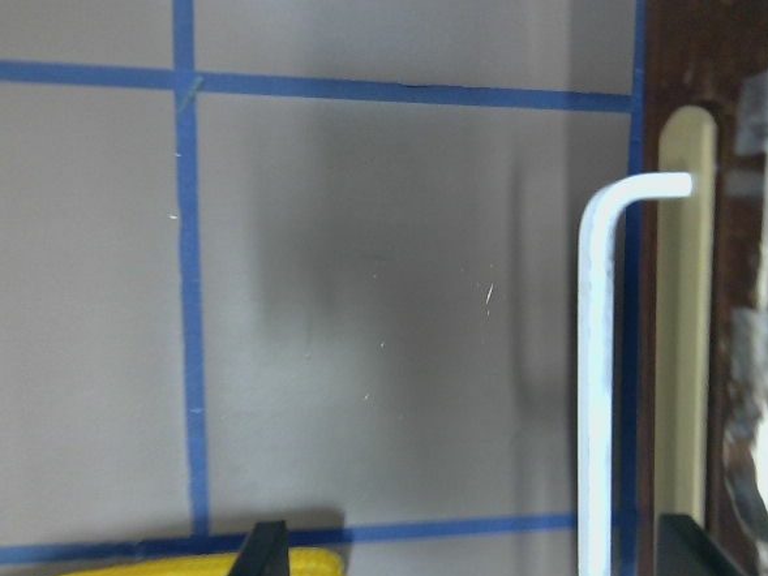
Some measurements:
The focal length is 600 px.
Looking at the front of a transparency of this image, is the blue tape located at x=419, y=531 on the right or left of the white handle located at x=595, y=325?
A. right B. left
B
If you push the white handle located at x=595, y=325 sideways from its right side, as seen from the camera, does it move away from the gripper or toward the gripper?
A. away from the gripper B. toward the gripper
B
